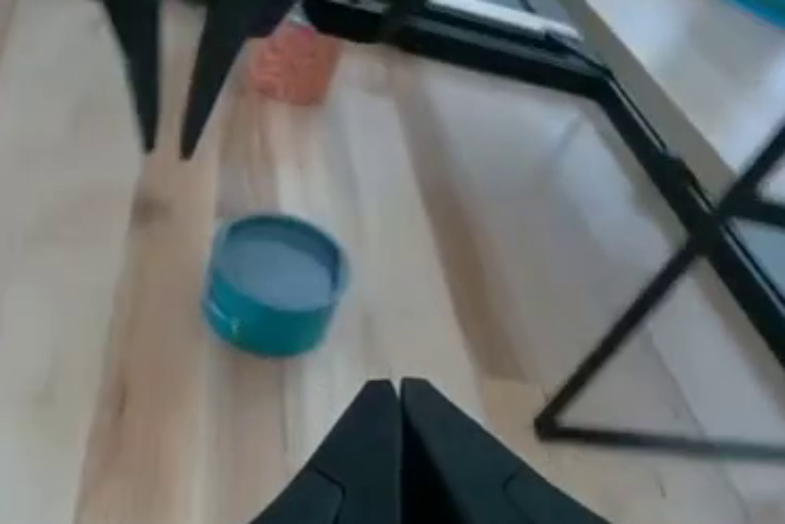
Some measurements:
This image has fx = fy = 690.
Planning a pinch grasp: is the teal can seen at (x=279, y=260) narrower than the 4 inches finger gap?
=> Yes.
